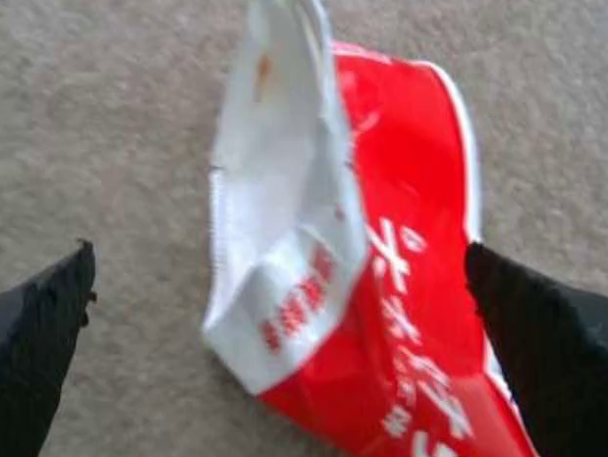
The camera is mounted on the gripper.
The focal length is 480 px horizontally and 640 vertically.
How far back from the lens is the crushed red-and-white paper cup at 370,306?
1) 23.9 cm
2) 11.9 cm
2) 11.9 cm
Estimate depth: point 486,366.
1) 16.9 cm
2) 8.2 cm
3) 4.0 cm
1) 16.9 cm
Which is closest to the camera between point 470,377 and point 571,235?
1) point 470,377
2) point 571,235
1) point 470,377
Estimate the camera's range to point 255,428.
1) 33.6 cm
2) 15.5 cm
2) 15.5 cm
quick q: point 429,411 farther from cam than point 274,94?
1) Yes
2) No
2) No
Measure how far the crushed red-and-white paper cup at 370,306 and point 571,235 are from each other.
1) 43.1 cm
2) 14.6 cm
3) 25.1 cm
4) 74.0 cm
2) 14.6 cm
Distance from point 274,94 to point 255,428?
1) 8.5 cm
2) 5.3 cm
1) 8.5 cm
